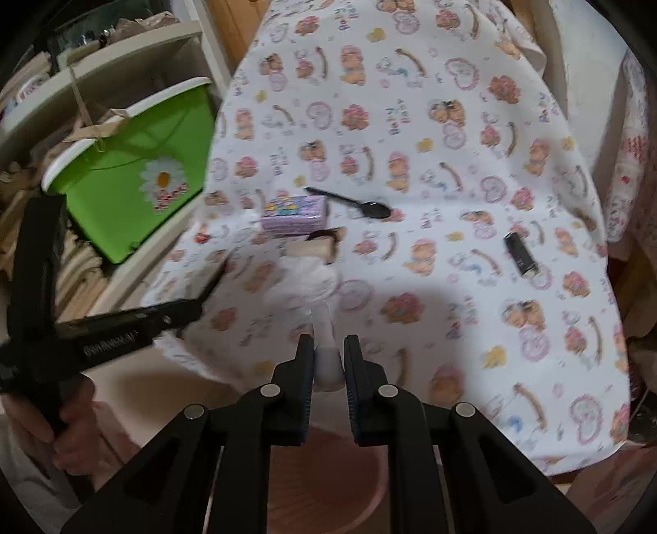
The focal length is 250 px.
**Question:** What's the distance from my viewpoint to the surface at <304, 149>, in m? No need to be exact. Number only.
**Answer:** 0.29

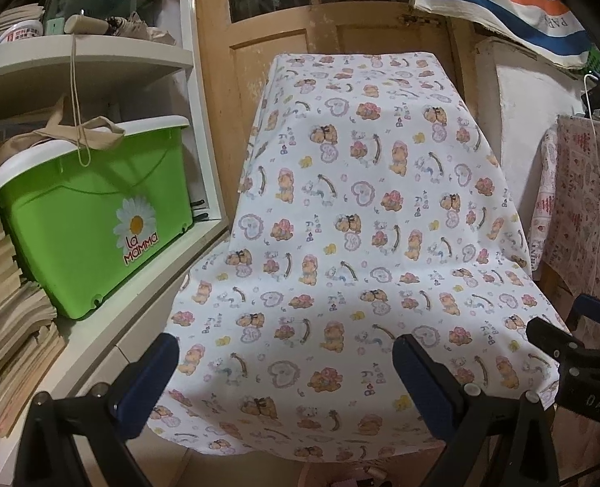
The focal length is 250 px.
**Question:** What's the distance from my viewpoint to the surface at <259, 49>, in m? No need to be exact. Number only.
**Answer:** 0.57

